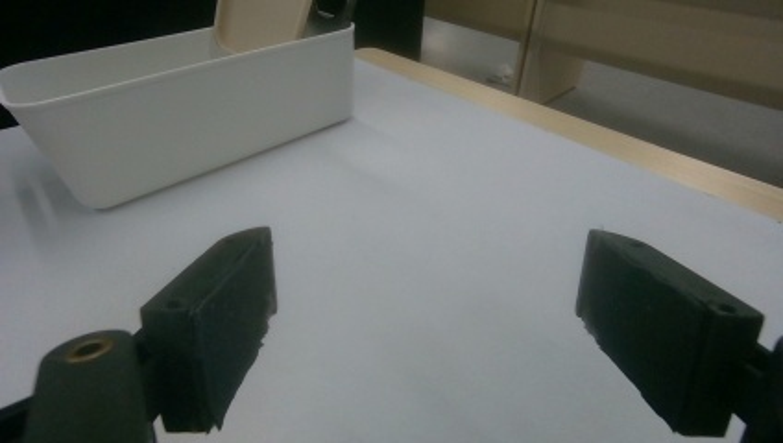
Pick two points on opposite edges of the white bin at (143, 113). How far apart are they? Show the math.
Actual span ≈ 25.6 cm
Edges: (34, 141), (352, 80)
Span in the image = √((352 - 34)² + (141 - 80)²) = 324 px
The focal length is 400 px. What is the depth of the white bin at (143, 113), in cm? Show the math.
Distance from the camera = focal length × actual span / span in the image = 400 × 25.6 / 324 = 31.6 cm
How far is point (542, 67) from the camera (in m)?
1.829
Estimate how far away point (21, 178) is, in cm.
35.5
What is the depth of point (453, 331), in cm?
23.5
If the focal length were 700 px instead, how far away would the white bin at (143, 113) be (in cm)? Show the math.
Distance from the camera = focal length × actual span / span in the image = 700 × 25.6 / 324 = 55.3 cm
